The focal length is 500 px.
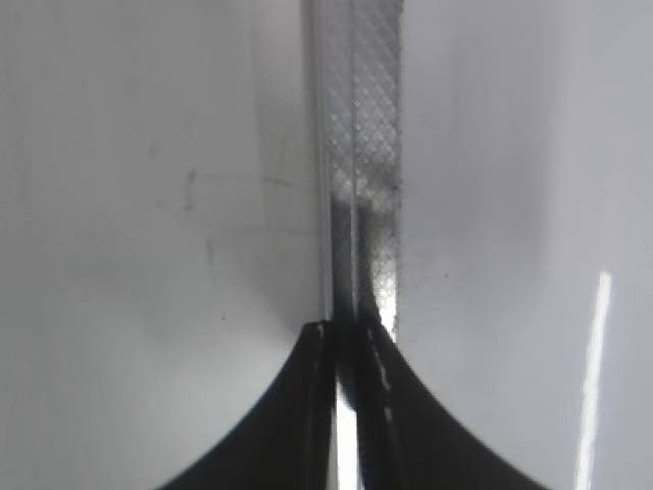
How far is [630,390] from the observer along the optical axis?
0.454 ft

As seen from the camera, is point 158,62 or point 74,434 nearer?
point 158,62

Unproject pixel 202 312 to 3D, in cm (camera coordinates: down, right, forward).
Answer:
(2.1, -3.0, 12.3)

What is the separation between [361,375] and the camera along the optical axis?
0.096 m

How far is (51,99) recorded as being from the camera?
0.108m

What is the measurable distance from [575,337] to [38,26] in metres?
0.145

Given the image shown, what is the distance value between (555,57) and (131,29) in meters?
0.092

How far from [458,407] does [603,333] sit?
0.140 feet

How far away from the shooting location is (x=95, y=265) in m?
0.117

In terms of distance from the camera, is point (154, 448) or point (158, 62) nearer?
point (158, 62)

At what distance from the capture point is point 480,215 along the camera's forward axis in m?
0.120

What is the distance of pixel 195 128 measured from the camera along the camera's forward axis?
11.2cm

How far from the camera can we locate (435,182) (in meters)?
0.117

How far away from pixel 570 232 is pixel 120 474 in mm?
131

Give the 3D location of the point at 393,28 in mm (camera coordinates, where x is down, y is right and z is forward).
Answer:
(-42, 14, 107)

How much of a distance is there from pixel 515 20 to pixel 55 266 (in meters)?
0.116

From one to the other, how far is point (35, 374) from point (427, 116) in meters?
0.112

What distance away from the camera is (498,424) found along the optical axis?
137mm

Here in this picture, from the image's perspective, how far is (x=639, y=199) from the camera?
12.4 centimetres

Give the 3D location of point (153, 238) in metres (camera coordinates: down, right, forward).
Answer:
(0.002, -0.040, 0.117)
